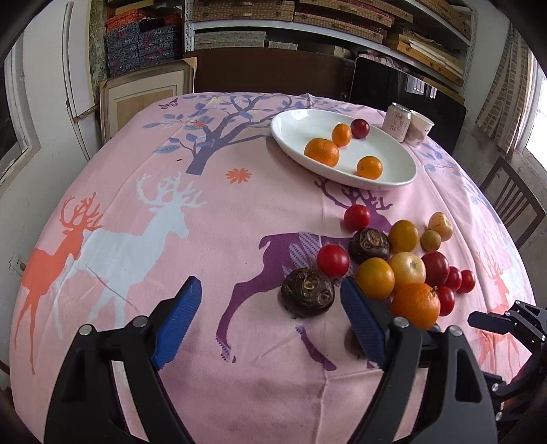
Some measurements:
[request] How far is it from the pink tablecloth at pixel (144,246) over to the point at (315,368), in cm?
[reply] 18.6 cm
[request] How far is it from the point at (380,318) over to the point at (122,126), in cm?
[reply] 140.9 cm
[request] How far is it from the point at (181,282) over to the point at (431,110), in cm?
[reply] 153.6 cm
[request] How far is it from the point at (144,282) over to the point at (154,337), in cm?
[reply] 11.3 cm
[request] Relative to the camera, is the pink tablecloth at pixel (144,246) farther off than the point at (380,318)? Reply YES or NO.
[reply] YES
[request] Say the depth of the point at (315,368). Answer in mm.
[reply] 127 mm
